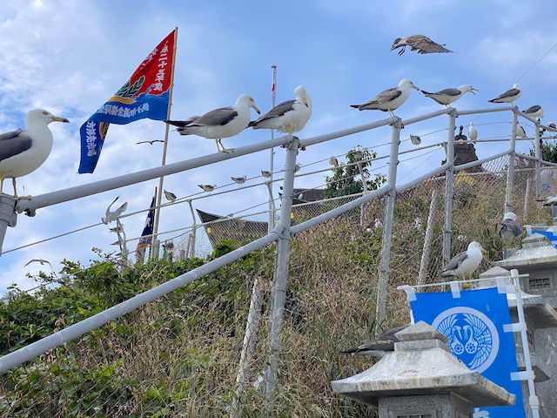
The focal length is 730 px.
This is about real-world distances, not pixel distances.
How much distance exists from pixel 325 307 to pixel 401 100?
405 cm

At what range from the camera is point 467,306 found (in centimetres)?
615

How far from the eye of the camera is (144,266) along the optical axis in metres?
9.50

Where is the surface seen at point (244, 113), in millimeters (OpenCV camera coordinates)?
(-261, -725, 5582)

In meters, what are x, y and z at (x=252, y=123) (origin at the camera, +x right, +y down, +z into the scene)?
(-0.21, -0.69, 5.92)

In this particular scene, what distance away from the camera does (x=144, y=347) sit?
4.83 meters

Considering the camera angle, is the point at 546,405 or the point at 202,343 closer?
the point at 202,343

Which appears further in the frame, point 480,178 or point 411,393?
point 480,178

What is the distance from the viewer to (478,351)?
6.06 meters

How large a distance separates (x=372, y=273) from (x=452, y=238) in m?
2.83

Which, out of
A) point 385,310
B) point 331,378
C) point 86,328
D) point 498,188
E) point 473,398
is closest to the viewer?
point 86,328

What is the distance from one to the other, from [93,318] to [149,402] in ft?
3.18

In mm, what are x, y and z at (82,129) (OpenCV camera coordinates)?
(-4513, -1831, 16875)

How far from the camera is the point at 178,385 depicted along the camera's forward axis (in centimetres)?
448

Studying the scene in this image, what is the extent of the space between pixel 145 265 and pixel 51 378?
16.7 ft

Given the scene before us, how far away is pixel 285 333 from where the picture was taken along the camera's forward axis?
506 centimetres

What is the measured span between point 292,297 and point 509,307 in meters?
2.06

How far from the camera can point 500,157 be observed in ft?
40.2

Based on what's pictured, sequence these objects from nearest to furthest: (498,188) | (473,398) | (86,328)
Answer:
(86,328), (473,398), (498,188)

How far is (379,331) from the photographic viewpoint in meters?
5.87

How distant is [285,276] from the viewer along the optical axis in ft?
16.7

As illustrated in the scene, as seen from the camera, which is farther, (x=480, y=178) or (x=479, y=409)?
(x=480, y=178)

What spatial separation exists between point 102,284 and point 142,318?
245 centimetres
